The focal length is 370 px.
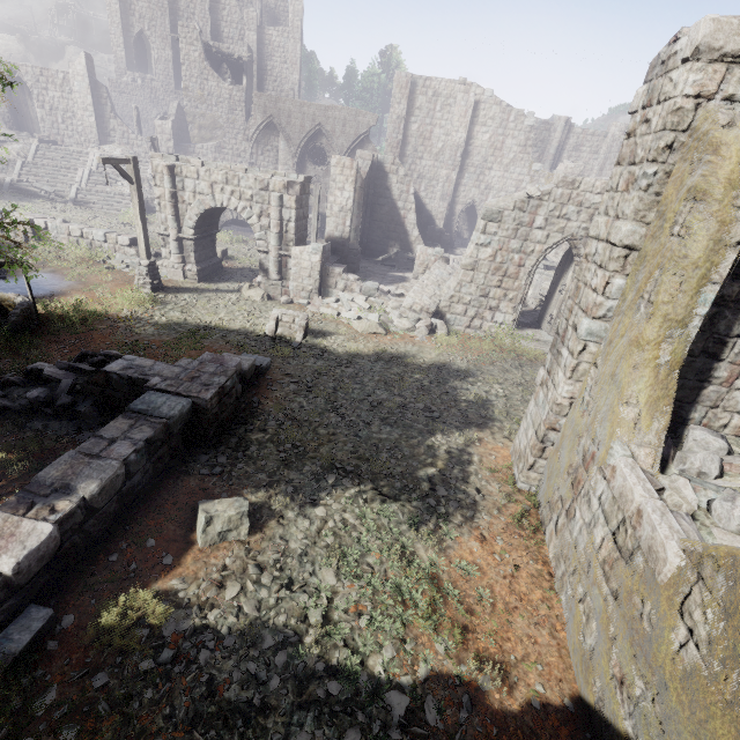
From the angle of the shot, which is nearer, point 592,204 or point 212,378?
point 212,378

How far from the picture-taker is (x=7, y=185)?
23969 mm

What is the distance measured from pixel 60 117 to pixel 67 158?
5.16m

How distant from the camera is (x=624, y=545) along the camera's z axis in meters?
4.20

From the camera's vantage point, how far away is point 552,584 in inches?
221

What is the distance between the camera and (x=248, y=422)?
8.30 m

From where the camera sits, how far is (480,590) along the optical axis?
210 inches

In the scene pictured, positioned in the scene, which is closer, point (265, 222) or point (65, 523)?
point (65, 523)

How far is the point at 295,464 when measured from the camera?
727 centimetres

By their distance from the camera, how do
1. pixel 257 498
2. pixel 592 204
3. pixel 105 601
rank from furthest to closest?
pixel 592 204 → pixel 257 498 → pixel 105 601

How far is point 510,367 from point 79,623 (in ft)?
41.4

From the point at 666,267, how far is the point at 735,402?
346cm

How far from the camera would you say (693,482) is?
4957mm

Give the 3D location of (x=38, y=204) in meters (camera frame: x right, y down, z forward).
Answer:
(-20.49, -10.27, 22.89)

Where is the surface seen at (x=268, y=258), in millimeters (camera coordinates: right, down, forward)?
(-4435, -4891, 16219)

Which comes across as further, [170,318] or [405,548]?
[170,318]

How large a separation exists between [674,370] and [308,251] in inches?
531

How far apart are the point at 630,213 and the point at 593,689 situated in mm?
6030

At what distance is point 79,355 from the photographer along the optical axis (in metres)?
9.04

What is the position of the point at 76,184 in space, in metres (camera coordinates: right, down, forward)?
(-20.20, -12.79, 25.50)

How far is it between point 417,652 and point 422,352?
978 centimetres

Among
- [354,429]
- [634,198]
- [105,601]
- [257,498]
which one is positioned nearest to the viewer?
[105,601]

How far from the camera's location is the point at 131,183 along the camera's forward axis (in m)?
13.2
